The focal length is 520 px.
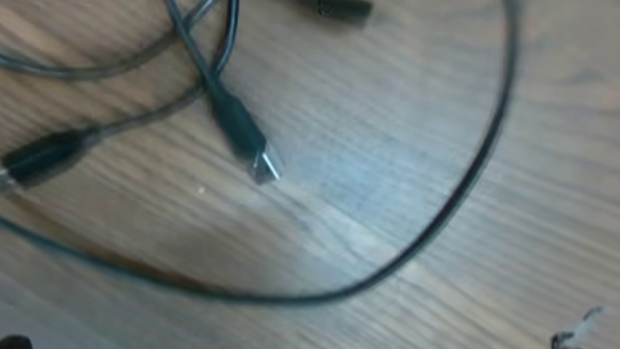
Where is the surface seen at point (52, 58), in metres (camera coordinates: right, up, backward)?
(-0.106, 0.047, -0.212)

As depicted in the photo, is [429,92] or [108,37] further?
[429,92]

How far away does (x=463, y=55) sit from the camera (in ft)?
0.801

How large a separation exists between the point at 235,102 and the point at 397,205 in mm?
86

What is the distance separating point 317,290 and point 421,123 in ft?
0.292

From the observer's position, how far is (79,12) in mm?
214

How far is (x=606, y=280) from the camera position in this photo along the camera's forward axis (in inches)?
10.06

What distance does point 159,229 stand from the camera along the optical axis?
0.718ft

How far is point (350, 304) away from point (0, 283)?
147mm

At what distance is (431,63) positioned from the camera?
241 mm

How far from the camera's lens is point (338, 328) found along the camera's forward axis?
9.12 inches

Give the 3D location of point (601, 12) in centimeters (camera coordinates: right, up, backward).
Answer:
(14.2, 7.9, -25.7)

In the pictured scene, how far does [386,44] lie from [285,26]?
0.152 ft

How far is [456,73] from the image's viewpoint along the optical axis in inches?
9.58

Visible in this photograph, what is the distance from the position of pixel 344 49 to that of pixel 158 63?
0.081m

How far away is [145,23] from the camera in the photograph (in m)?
0.218

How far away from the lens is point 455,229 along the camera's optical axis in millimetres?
242

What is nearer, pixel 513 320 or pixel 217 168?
pixel 217 168

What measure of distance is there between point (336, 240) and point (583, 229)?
0.123m

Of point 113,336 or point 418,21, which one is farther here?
point 418,21

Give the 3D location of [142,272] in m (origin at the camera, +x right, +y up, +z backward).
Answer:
(-0.071, -0.041, -0.217)
